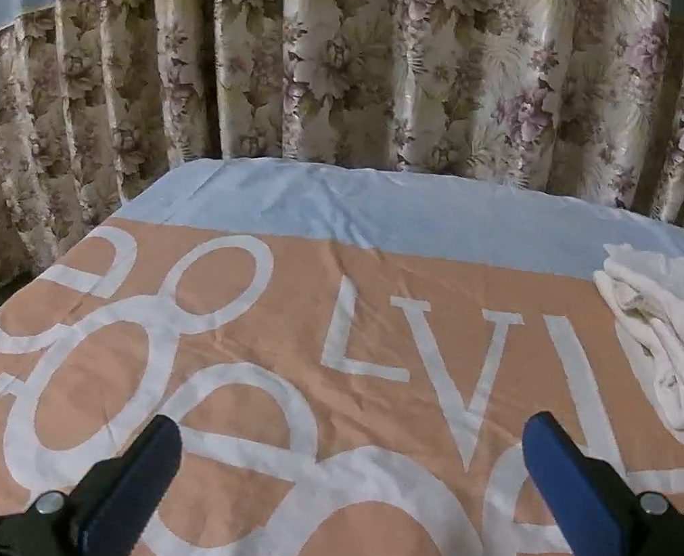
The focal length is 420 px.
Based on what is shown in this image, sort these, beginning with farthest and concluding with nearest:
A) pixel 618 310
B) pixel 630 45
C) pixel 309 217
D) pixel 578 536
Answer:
pixel 630 45 > pixel 309 217 > pixel 618 310 > pixel 578 536

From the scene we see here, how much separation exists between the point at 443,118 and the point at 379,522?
0.75 meters

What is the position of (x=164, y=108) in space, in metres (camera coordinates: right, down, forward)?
(-0.378, -0.363, 0.781)

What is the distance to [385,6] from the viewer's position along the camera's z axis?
0.70 m

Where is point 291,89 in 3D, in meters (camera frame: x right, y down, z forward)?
(-0.092, -0.345, 0.704)

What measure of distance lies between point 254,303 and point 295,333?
5.4 cm

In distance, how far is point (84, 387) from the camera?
0.818ft

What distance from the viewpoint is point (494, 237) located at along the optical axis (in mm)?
452

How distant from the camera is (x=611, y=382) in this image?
26.9 centimetres

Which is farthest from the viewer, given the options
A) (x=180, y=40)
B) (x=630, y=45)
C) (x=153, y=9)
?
(x=153, y=9)

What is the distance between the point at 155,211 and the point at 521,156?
0.62 m

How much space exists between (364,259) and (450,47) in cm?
53.2

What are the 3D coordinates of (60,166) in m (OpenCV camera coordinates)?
(-0.809, -0.328, 0.968)

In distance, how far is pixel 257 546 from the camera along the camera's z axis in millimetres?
172

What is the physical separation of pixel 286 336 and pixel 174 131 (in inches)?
26.32

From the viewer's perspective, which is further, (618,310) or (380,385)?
(618,310)

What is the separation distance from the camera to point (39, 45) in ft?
2.50

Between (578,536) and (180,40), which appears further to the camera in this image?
(180,40)

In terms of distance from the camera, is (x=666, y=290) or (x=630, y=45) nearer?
(x=666, y=290)

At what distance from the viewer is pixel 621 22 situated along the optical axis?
0.54 meters

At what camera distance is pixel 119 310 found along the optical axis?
0.32m

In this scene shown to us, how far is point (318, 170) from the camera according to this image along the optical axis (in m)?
0.59

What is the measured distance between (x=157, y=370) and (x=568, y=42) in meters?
0.79
